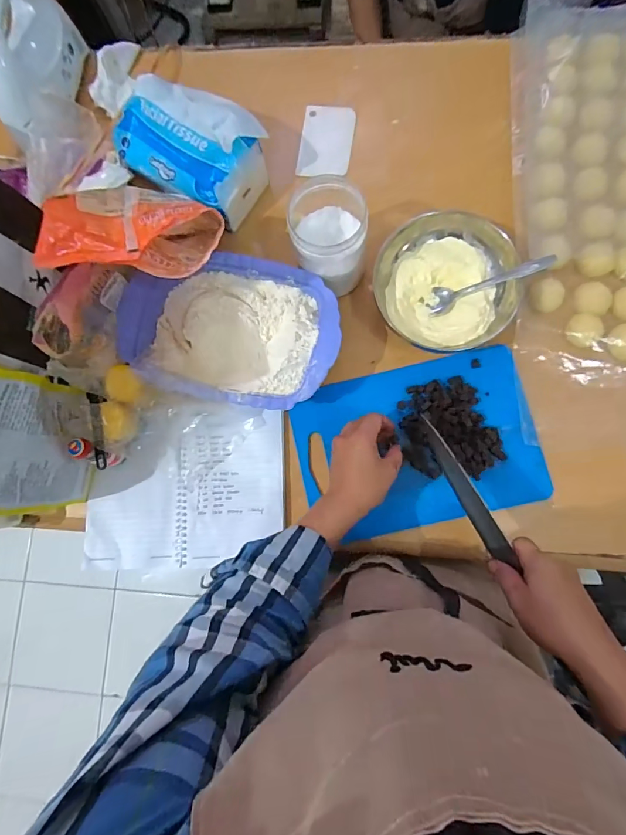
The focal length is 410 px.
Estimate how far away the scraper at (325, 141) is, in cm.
59.8
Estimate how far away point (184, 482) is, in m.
0.519
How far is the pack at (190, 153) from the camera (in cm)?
55.1
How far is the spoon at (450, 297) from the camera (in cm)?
50.6
